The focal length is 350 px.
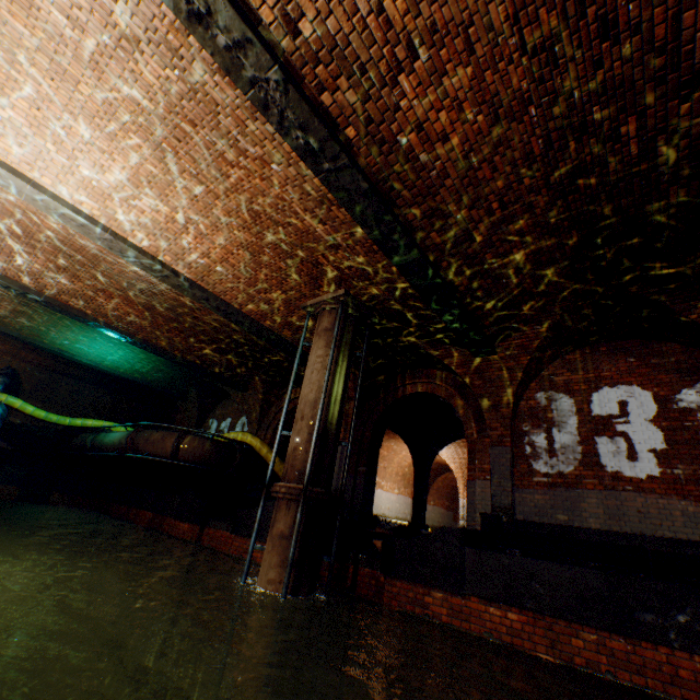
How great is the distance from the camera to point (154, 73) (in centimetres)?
440

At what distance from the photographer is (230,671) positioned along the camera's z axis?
26.1ft

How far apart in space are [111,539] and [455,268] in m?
16.4

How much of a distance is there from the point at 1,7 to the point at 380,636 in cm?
1074

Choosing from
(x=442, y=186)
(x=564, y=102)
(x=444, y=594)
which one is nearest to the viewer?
(x=564, y=102)

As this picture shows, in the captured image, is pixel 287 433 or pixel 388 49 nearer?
pixel 388 49

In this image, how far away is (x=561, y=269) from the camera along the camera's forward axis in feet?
21.1

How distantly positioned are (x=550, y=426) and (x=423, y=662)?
5.42 m

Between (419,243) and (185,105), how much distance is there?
390 cm

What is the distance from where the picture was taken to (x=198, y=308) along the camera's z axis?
9680 millimetres

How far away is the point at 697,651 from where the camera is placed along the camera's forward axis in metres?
4.13

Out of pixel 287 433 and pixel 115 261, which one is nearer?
pixel 287 433

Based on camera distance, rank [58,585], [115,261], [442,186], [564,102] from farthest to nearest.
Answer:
[58,585] → [115,261] → [442,186] → [564,102]

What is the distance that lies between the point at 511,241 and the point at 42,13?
692 cm

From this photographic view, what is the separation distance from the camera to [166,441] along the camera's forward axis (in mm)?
11383

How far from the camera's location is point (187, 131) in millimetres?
5105

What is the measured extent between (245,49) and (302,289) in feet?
16.0

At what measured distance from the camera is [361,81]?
4031mm

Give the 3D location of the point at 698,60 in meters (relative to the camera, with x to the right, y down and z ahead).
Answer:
(3.47, -2.88, 3.48)

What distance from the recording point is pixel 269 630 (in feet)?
18.5

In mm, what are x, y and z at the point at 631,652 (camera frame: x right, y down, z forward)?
(3599, 3865, 4473)

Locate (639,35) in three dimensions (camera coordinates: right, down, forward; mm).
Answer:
(2846, -3094, 3443)

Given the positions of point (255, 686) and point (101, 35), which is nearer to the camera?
point (101, 35)
